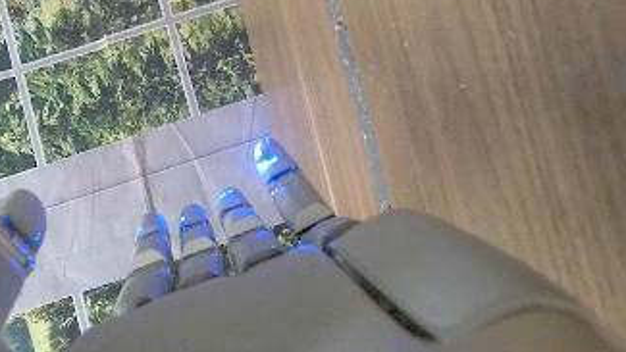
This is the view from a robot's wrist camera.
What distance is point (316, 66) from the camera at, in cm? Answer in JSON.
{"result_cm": 34}
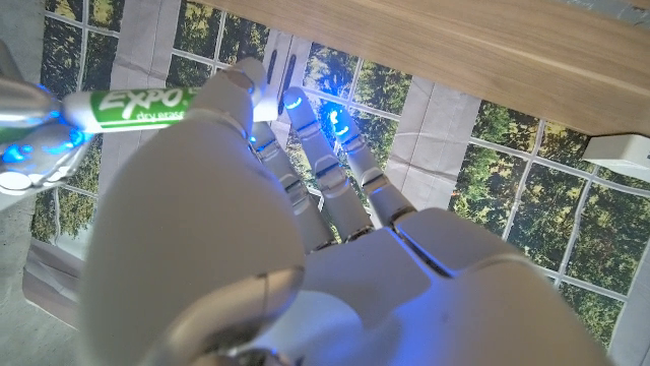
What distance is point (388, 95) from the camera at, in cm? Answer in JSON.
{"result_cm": 49}
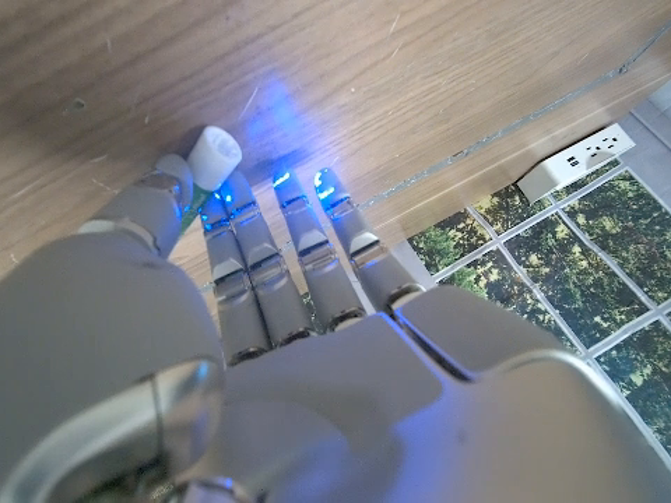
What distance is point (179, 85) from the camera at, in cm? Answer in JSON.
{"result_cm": 11}
